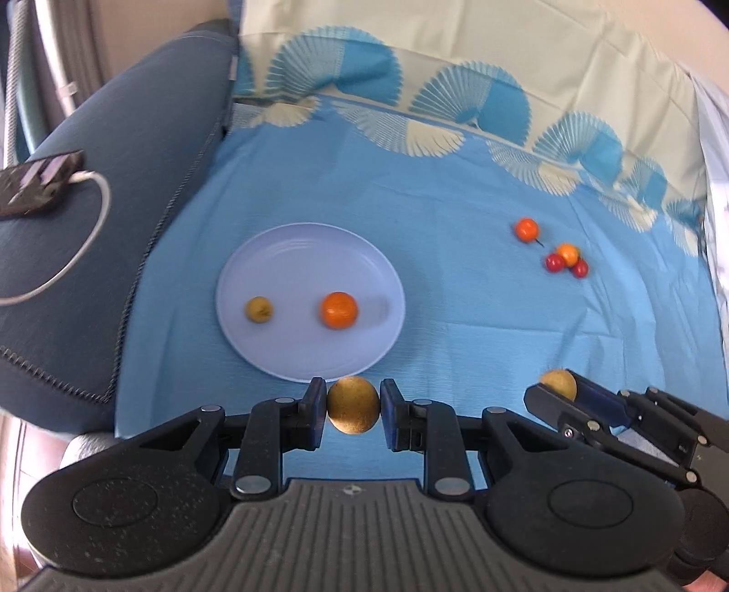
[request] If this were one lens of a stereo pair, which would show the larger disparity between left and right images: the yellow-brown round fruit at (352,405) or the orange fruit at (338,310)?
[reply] the yellow-brown round fruit
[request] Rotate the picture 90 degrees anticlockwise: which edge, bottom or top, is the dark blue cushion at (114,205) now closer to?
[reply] bottom
